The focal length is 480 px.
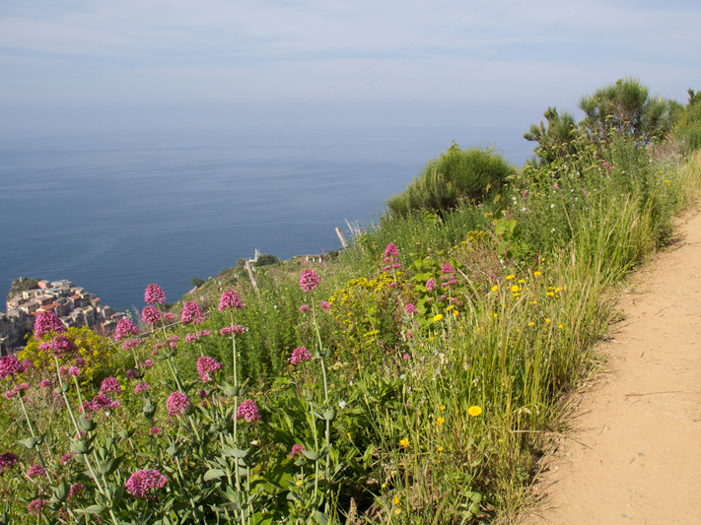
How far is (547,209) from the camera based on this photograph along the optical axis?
214 inches

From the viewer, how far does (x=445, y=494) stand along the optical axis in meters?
2.32

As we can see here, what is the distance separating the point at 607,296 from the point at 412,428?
102 inches

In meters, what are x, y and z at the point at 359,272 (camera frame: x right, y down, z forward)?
(0.15, 0.16, 7.73)

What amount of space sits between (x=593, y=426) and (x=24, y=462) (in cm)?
379

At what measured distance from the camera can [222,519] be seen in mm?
2501

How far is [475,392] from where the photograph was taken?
292 centimetres

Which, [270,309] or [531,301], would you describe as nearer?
[531,301]

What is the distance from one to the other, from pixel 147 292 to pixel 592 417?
9.02 feet

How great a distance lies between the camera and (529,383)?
121 inches

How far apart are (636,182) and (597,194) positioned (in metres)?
0.45

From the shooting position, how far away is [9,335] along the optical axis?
11291mm

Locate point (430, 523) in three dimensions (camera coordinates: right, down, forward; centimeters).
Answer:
(38, 124, 227)

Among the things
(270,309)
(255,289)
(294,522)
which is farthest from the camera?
(255,289)

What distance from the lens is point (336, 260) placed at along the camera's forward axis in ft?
38.8

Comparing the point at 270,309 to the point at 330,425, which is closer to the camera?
the point at 330,425

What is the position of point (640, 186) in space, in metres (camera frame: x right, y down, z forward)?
(3.39, -0.89, 5.50)

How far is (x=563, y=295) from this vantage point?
3.81 metres

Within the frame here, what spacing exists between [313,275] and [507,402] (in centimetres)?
133

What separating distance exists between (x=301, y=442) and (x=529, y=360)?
1517 mm

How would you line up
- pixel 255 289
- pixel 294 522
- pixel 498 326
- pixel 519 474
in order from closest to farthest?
pixel 294 522, pixel 519 474, pixel 498 326, pixel 255 289

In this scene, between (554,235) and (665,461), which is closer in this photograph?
(665,461)

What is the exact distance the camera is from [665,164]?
8.79 meters
